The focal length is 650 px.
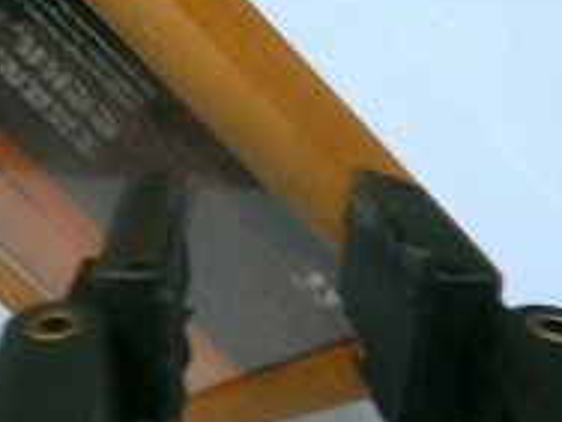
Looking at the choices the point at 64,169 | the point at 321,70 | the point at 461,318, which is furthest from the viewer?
the point at 321,70

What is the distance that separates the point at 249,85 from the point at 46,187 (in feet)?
0.252

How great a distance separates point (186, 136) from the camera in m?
0.106

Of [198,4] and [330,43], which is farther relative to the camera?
[330,43]

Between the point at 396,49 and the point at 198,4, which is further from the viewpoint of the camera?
the point at 396,49

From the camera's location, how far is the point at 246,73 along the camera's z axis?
95mm

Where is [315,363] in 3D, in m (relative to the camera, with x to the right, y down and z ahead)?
(0.006, 0.030, 0.130)

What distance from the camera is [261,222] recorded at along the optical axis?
0.368 ft

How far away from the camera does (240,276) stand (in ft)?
0.424

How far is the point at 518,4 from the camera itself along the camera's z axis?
0.394 metres

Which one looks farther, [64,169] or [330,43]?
[330,43]

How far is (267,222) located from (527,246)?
196 millimetres

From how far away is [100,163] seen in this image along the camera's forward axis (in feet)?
0.424

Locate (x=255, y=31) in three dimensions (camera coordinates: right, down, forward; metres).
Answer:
(-0.004, -0.027, 0.097)

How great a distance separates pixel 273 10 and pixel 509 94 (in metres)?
0.131

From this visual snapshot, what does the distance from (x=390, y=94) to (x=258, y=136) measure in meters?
0.243

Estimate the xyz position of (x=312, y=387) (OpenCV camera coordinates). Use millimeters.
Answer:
(6, 36, 134)

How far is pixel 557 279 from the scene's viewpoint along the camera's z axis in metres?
0.269

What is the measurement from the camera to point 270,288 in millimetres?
126

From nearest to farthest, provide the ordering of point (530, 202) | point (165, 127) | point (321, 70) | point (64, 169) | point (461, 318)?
point (461, 318) → point (165, 127) → point (64, 169) → point (530, 202) → point (321, 70)

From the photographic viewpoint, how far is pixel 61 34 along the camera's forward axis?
0.104 m

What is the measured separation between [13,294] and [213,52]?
12.4 centimetres

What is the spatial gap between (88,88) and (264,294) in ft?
0.169
